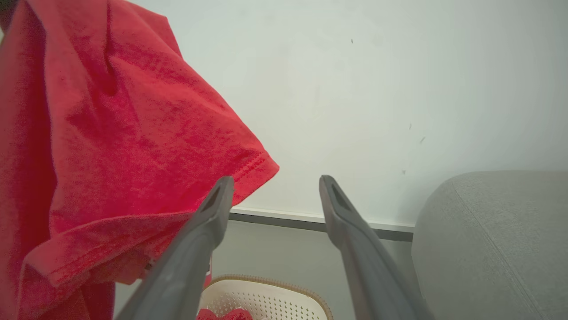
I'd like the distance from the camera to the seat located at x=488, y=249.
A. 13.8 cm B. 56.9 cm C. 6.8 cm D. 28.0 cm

D.

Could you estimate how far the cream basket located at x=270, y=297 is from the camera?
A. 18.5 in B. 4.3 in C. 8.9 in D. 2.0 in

A.

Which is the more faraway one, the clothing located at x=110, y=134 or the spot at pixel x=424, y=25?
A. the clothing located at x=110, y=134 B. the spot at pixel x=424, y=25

B.

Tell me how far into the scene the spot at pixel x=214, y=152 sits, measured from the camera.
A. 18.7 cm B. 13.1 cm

B.

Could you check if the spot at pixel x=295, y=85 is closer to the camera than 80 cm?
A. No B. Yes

B.

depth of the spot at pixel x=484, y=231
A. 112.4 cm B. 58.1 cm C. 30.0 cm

C.

